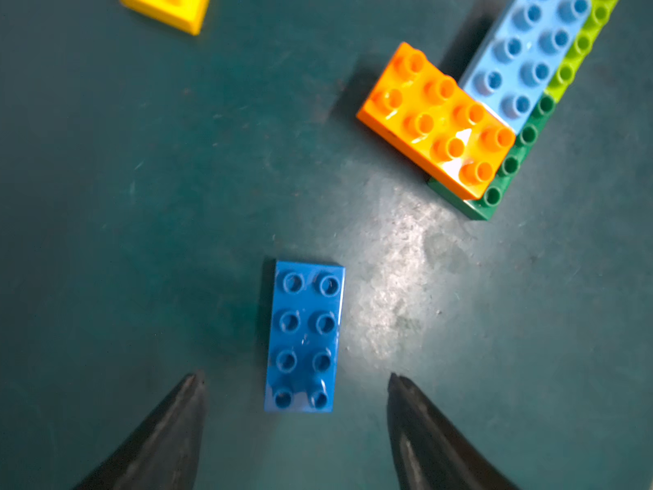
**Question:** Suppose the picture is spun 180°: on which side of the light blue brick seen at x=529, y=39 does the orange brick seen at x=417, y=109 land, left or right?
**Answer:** right

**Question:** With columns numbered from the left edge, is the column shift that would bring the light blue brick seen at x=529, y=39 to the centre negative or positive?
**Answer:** negative

